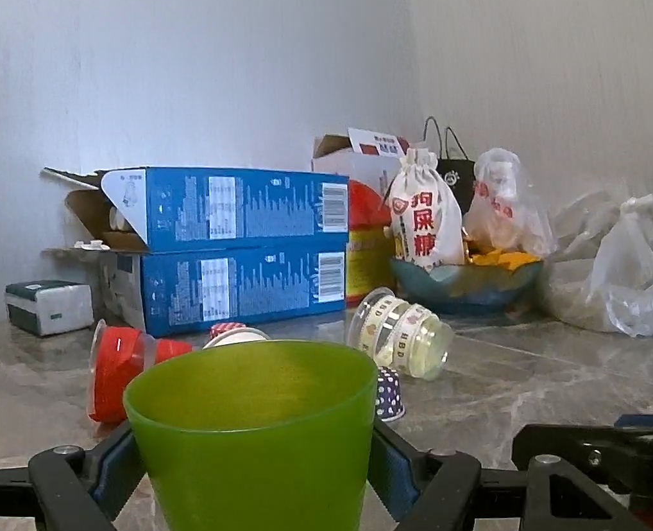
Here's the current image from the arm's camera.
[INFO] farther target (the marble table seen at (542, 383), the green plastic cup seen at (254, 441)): marble table
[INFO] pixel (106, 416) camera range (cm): 28.1
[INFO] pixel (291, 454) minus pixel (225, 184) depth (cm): -47.7
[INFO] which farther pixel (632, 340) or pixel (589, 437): pixel (632, 340)
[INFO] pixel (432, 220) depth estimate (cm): 65.4
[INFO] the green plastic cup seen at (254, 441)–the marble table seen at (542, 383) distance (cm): 36.8
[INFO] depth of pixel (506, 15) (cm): 101.8
